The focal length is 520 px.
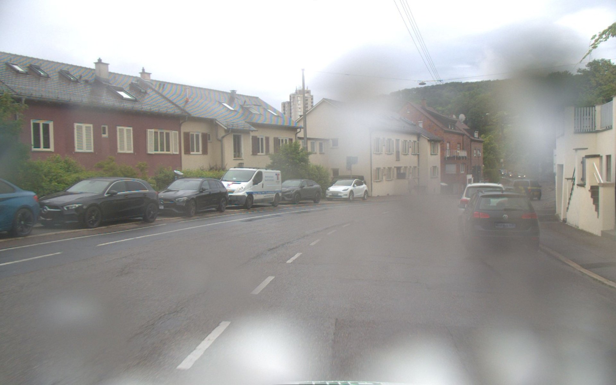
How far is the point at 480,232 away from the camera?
12.3 m

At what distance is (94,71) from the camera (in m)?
34.1

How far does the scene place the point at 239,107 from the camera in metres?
43.3

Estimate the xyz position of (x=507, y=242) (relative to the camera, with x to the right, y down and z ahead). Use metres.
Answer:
(4.60, 1.20, 12.28)

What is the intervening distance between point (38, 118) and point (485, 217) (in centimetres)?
2247

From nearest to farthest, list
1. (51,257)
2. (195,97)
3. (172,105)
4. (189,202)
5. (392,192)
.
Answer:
1. (51,257)
2. (189,202)
3. (172,105)
4. (195,97)
5. (392,192)

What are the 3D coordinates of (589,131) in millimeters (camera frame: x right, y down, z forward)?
(11214, -2252, 21033)

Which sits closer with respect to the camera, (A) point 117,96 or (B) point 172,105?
(A) point 117,96

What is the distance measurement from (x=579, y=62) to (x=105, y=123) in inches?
971

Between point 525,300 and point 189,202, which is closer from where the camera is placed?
point 525,300

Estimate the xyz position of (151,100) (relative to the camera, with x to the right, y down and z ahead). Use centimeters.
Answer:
(-1067, -559, 3431)

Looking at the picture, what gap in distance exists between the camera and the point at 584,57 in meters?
13.0

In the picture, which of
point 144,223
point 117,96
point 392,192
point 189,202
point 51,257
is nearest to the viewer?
point 51,257

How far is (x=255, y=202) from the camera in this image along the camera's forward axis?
26.2 meters

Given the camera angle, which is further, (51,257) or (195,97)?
(195,97)

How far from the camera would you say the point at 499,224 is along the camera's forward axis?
12.2 m

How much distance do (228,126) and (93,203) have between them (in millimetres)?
22555

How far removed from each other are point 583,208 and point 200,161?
1015 inches

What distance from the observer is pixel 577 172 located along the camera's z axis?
1835 cm

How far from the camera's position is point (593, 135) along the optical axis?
68.9 feet

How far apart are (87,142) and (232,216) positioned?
1165 cm

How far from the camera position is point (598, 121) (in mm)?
20937

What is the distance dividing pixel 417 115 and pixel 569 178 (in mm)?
53568
